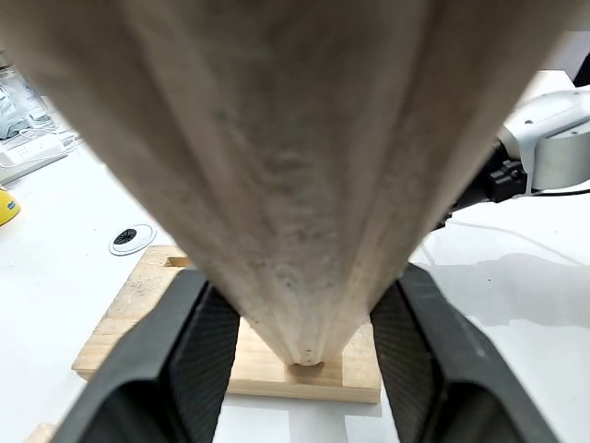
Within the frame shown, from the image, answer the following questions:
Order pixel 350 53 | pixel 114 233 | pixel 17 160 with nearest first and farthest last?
pixel 350 53, pixel 114 233, pixel 17 160

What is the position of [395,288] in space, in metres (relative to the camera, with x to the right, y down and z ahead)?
(0.023, 0.011, 0.067)

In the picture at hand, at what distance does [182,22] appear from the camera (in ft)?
0.107

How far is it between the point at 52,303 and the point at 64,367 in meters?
0.070

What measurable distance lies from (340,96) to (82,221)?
37.0 cm

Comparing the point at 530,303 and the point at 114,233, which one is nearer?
the point at 530,303

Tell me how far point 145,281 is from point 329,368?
146 millimetres

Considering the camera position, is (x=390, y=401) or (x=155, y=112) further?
(x=390, y=401)

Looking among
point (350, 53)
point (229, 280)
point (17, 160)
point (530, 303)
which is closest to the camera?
point (350, 53)

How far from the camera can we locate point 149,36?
0.033 meters

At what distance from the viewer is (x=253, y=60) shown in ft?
0.112

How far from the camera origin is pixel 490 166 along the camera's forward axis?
0.606ft

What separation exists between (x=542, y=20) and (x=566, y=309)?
256mm

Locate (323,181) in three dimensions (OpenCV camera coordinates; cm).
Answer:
(0.4, -1.0, 4.6)

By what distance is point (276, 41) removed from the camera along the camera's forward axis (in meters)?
0.033

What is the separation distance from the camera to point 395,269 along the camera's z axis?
6.4 centimetres

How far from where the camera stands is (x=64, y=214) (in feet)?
1.056

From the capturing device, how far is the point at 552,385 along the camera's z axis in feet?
0.573

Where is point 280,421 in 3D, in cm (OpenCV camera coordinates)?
(-1.2, 10.9, 17.1)

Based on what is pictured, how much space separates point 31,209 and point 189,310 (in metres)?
0.407

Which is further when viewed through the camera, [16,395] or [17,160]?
[17,160]

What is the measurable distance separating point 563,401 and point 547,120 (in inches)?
6.82

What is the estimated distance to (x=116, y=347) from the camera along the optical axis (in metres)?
0.056
